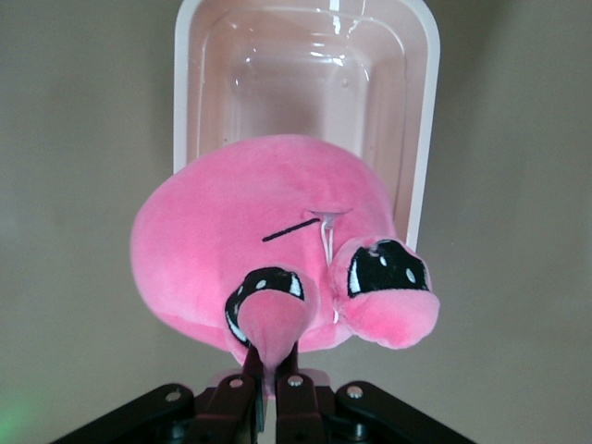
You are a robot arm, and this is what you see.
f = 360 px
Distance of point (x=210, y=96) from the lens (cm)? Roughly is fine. 41 centimetres
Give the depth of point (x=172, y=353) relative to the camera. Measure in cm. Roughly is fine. 52 centimetres
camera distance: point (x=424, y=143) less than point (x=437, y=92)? yes
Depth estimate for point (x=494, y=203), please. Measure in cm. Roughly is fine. 50 centimetres
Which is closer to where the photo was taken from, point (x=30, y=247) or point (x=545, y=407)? point (x=30, y=247)
